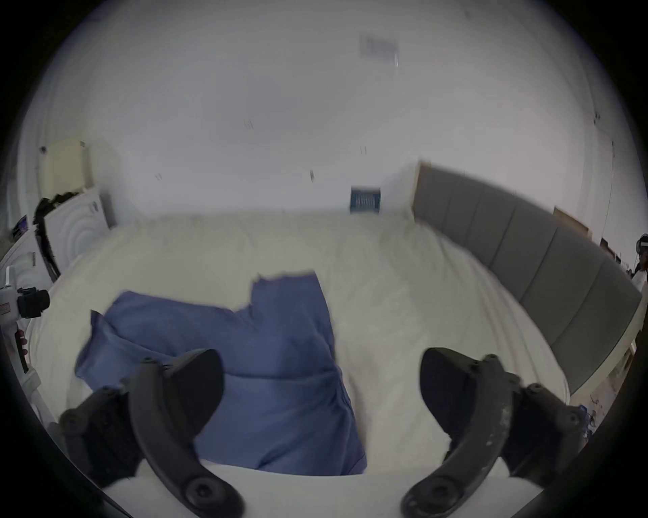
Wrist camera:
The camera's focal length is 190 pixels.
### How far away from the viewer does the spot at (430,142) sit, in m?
0.888 m.

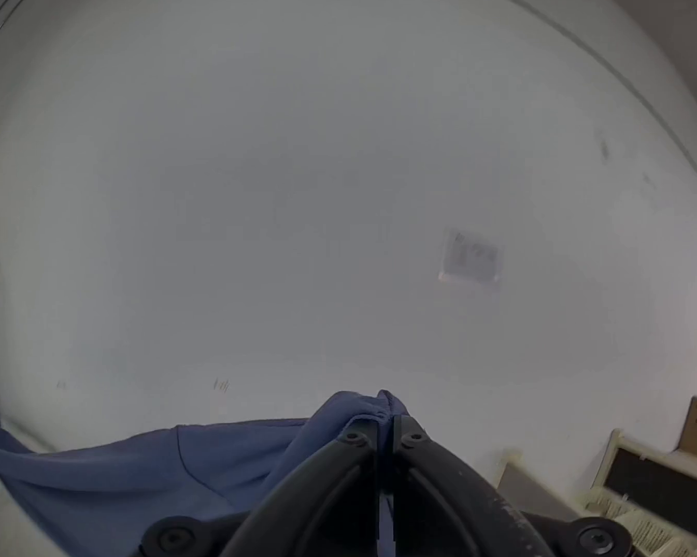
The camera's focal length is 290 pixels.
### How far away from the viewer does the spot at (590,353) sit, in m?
0.921 m.

